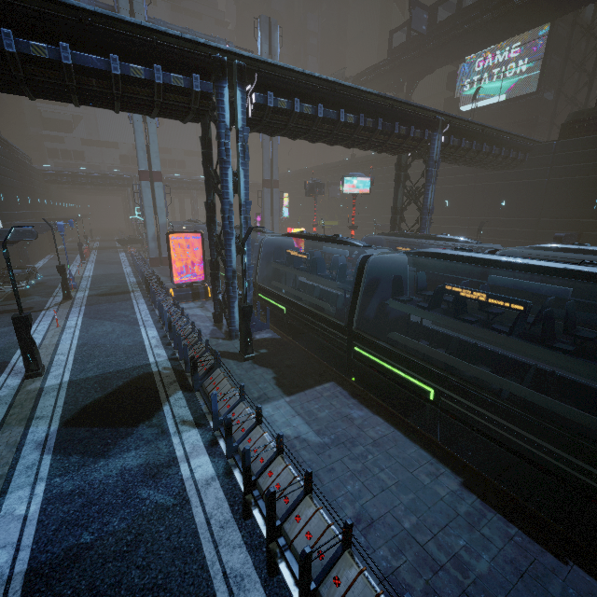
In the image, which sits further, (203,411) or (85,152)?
(85,152)

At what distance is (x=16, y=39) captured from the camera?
29.0 ft

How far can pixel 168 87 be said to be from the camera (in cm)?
1127

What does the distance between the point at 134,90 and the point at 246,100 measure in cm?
469

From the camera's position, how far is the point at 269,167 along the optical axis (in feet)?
124

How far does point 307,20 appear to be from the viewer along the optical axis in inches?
2569

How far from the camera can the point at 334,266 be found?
14.2m

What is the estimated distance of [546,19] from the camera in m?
26.9

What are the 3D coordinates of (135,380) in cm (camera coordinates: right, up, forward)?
(-621, -311, 1139)

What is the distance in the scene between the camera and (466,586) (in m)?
5.21

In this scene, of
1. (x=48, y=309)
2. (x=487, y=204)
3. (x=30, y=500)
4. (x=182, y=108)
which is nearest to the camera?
(x=30, y=500)

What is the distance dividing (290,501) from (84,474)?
5228 millimetres

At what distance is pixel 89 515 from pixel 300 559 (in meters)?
4.88

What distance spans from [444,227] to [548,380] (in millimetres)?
29077

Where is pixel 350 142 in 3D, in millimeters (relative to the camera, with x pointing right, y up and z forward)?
(2978, 8988, 17172)

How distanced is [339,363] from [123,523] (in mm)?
8065

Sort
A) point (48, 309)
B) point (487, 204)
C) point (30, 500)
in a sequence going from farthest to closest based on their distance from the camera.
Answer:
point (487, 204)
point (48, 309)
point (30, 500)

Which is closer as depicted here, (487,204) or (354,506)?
(354,506)

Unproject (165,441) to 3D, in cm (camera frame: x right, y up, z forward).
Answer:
(-373, -402, 838)

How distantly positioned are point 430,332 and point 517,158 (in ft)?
74.4

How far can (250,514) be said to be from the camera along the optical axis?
6.40 m

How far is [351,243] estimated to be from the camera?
38.6ft

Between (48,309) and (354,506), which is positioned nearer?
(354,506)
